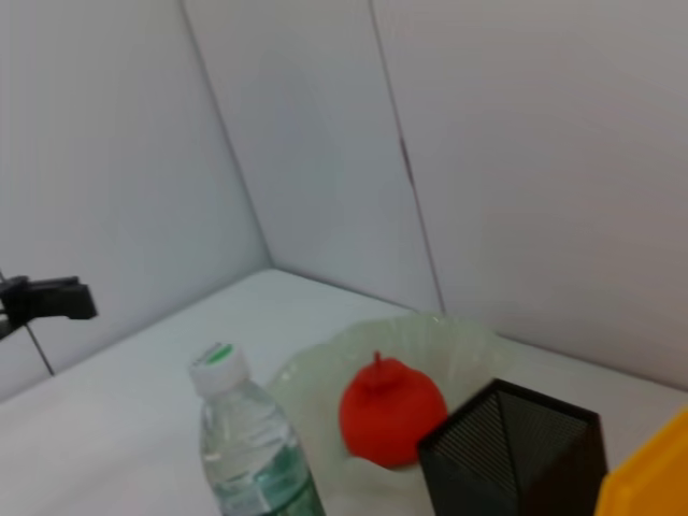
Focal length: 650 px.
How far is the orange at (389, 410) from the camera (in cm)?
50.1
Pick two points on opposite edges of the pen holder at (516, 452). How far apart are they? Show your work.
Physical size ≈ 9.6 cm
Edges: (419, 447), (603, 447)
Apparent size = 603 - 419 = 184 px
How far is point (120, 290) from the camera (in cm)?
89.8
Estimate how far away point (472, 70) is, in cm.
52.2
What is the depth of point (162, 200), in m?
0.907
